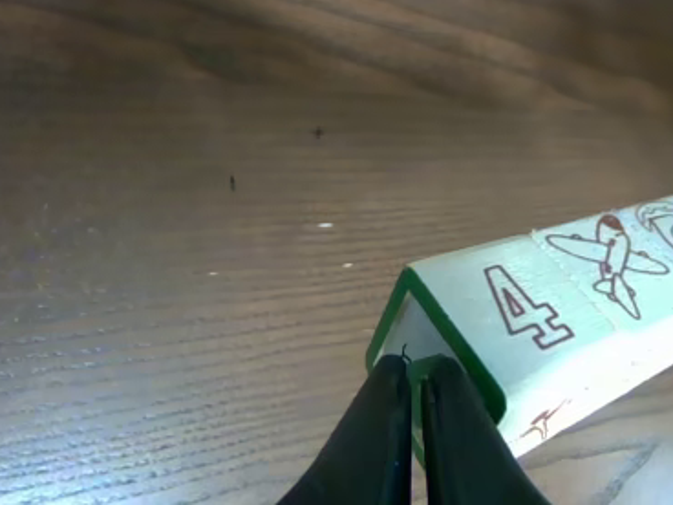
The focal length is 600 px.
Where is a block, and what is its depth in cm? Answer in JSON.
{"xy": [567, 306], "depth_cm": 10.6}
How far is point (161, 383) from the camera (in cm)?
18.9
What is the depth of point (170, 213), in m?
0.195
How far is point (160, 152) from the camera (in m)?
0.195
